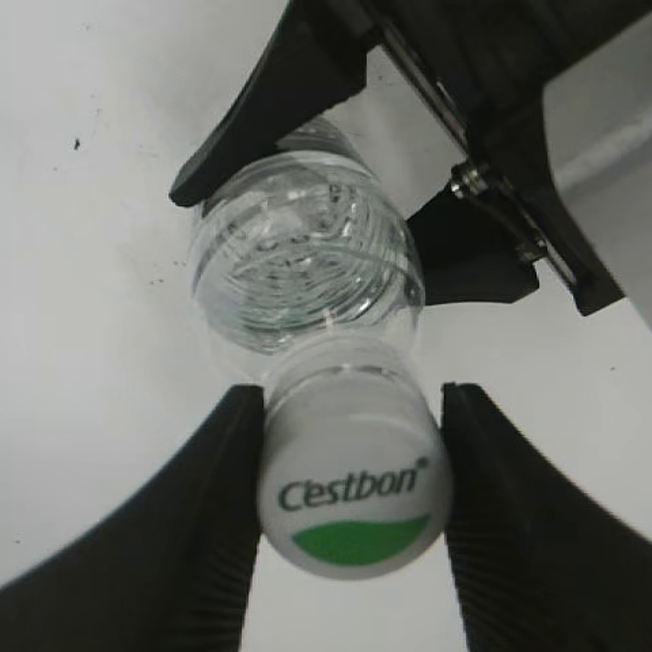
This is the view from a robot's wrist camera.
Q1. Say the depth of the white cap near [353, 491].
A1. 10.2 cm

